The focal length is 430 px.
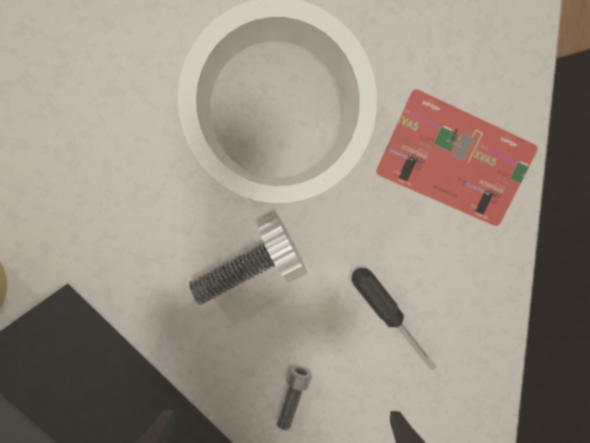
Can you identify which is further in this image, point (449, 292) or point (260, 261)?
point (449, 292)

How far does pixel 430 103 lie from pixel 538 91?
65 mm

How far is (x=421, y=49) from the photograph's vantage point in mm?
243

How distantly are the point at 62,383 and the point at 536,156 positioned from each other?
0.938 feet

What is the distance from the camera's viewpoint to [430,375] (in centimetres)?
28.2

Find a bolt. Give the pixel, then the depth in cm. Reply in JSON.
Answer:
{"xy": [252, 263], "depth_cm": 23.6}

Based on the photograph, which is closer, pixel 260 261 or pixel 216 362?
pixel 260 261

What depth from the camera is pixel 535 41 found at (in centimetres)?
24.6

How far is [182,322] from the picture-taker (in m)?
0.265

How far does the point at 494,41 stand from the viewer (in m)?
0.245

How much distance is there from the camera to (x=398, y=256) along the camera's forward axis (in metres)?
0.265

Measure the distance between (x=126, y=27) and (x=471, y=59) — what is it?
0.194 m

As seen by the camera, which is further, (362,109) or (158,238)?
(158,238)

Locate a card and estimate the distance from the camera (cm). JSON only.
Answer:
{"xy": [455, 158], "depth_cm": 25.5}

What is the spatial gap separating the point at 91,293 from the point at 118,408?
2.90 inches

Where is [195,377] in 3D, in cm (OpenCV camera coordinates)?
(-6.3, 10.0, 27.2)

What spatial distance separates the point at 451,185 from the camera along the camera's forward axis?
0.258 meters

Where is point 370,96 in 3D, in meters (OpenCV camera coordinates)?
(0.035, -0.058, 0.199)

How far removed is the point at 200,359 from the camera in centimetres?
27.0

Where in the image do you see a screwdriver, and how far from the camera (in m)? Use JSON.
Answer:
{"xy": [385, 307], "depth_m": 0.257}
